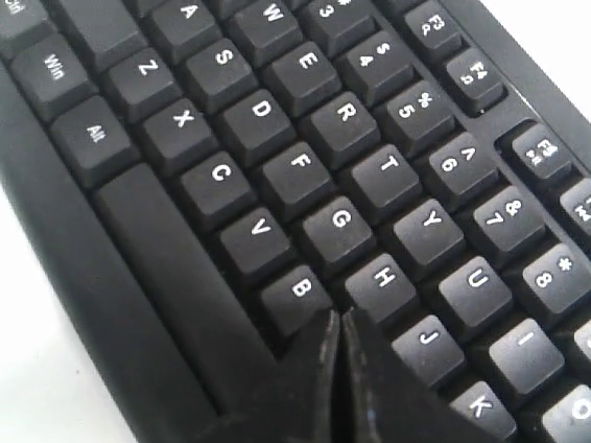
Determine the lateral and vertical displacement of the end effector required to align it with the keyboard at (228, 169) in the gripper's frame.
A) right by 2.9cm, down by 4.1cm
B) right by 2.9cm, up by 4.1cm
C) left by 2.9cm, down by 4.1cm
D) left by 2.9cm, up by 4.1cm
D
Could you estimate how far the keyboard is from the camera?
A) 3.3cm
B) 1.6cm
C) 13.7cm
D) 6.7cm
C
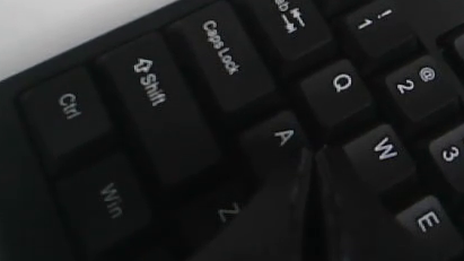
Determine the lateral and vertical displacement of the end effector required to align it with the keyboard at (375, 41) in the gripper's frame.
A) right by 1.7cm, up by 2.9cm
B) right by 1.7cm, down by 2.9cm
A
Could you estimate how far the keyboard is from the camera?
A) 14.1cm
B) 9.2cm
A
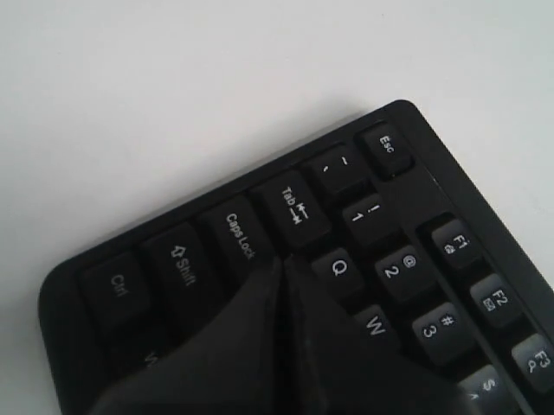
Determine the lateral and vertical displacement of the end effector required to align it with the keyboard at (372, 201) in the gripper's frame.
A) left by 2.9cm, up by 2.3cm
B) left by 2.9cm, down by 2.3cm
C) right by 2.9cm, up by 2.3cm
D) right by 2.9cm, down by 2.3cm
C
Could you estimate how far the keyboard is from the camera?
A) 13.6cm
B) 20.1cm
A
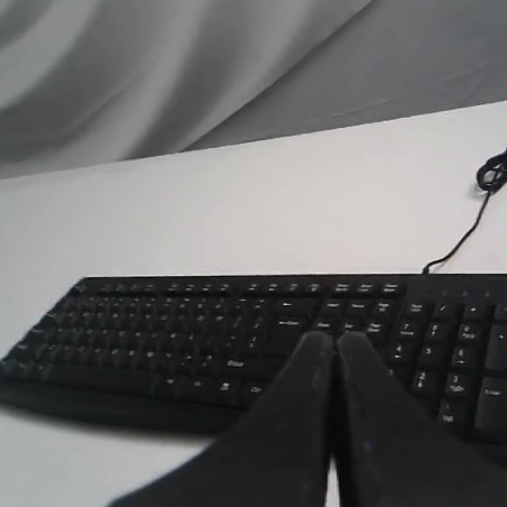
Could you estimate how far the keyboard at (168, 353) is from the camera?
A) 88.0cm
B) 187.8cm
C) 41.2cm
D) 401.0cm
C
